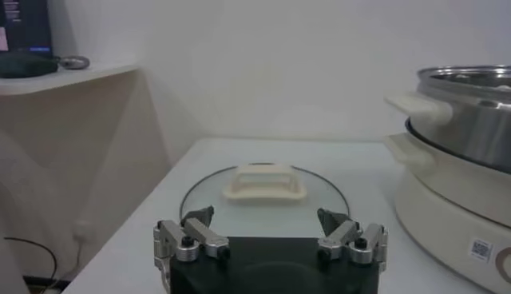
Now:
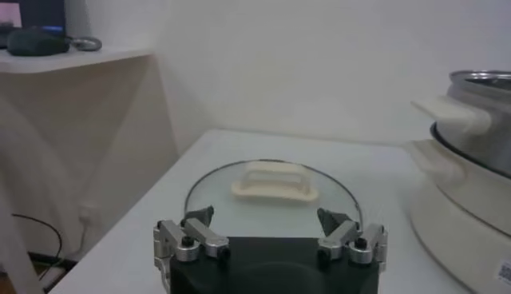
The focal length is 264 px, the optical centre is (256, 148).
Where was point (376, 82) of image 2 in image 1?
[356, 83]
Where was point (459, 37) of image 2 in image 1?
[429, 37]
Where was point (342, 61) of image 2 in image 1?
[323, 65]
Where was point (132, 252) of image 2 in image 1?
[130, 260]
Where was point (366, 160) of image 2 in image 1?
[352, 157]
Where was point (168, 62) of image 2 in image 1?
[156, 76]
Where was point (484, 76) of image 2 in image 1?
[449, 72]
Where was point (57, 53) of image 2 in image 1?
[45, 74]
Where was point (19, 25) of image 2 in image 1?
[6, 49]
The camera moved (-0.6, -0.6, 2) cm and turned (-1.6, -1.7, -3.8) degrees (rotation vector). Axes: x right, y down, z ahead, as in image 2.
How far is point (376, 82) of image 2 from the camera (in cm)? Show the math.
In image 1: (356, 83)
Lens distortion: small
With the camera's turn undone = (356, 83) rotated by (1.6, 1.7, 3.8) degrees = (370, 81)
Disparity in x = 370 - 376 = -6 px, too small to triangulate
Depth by eye ≈ 62.1 cm
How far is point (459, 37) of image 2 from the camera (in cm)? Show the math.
In image 1: (429, 37)
Lens distortion: small
With the camera's turn undone = (429, 37) rotated by (1.6, 1.7, 3.8) degrees = (450, 38)
Disparity in x = 450 - 459 = -9 px, too small to triangulate
Depth by eye ≈ 55.7 cm
